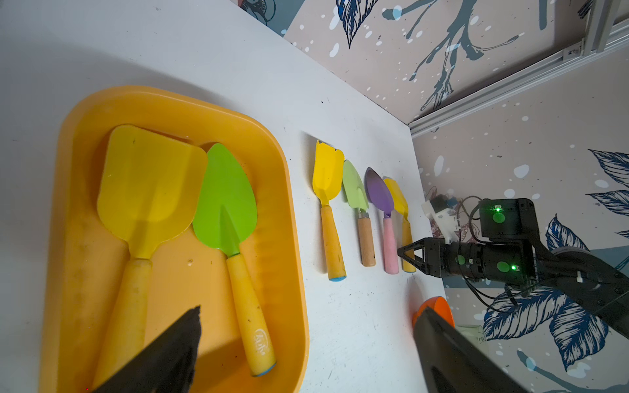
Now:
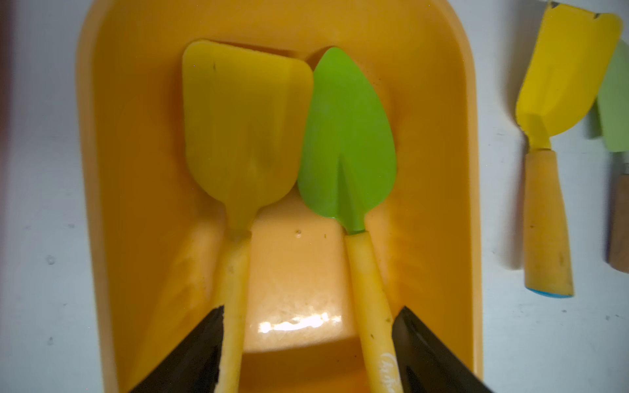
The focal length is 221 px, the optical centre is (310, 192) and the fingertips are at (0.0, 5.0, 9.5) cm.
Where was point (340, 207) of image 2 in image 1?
[223, 240]
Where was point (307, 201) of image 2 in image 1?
[199, 237]
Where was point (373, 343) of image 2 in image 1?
[250, 325]
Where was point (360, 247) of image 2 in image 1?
[237, 263]
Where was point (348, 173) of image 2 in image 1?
[227, 217]
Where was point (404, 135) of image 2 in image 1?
[260, 196]
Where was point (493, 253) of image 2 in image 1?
[313, 265]
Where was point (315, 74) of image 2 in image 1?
[207, 155]
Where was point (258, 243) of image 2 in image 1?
[157, 271]
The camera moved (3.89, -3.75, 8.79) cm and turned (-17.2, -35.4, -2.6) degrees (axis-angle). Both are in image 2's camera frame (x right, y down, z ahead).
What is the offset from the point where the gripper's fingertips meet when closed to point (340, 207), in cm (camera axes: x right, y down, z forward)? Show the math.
Match in image 1: (223, 240)
Lens distortion: small, but non-square pixels can throw off triangulation
Estimated depth ≈ 15.0 cm
Right of the camera = (x - centre x) · depth / focal length = (340 - 310) · 15.0 / 221 = 2.0 cm
Down from the camera = (y - centre y) · depth / focal length = (207 - 192) · 15.0 / 221 = 1.0 cm
Offset = (right, down, depth) - fingertips = (2.0, 1.0, 15.0) - (0.0, 5.0, 9.5) = (2.0, -4.0, 5.5) cm
Would closing now pinch that exact spot? no
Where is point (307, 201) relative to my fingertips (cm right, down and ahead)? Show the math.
Match in image 1: (199, 237)
Lens distortion: small
With the camera's turn undone = (199, 237) rotated by (17.2, 35.4, 2.6) degrees = (345, 165)
Shift in x = 345 - 307 = 38 px
Pixels from centre = 345 - 310 = 35 px
Depth = (focal length · move right - pixels from centre · move ahead) / shift = (221 · 3.89 - 35 · 8.79) / 38 = (859.69 - 307.65) / 38 = 552.04 / 38 = 14.5 cm
Right of the camera = (x - centre x) · depth / focal length = (307 - 310) · 14.5 / 221 = -0.2 cm
Down from the camera = (y - centre y) · depth / focal length = (201 - 192) · 14.5 / 221 = 0.6 cm
Offset = (right, down, depth) - fingertips = (-0.2, 0.6, 14.5) - (0.0, 5.0, 9.5) = (-0.2, -4.4, 5.0) cm
Would closing now pinch that exact spot? no
